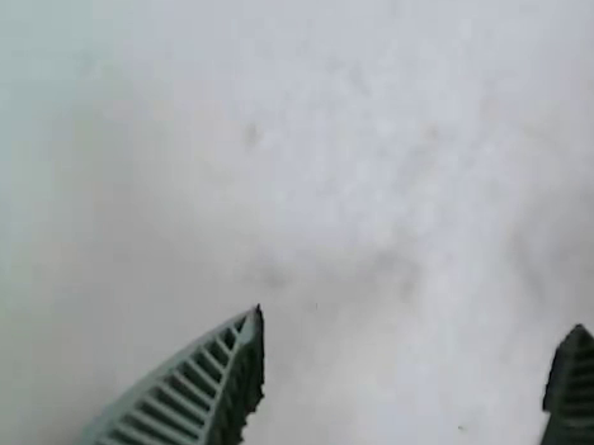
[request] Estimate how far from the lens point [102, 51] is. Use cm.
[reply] It's 19.5 cm away.
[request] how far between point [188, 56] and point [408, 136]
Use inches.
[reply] I'd say 3.0 in.
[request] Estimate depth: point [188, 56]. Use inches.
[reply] I'd estimate 7.5 in.
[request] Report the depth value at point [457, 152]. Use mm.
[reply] The depth is 176 mm.
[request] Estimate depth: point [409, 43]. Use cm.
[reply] 18.7 cm, roughly.
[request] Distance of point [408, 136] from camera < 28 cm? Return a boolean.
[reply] True
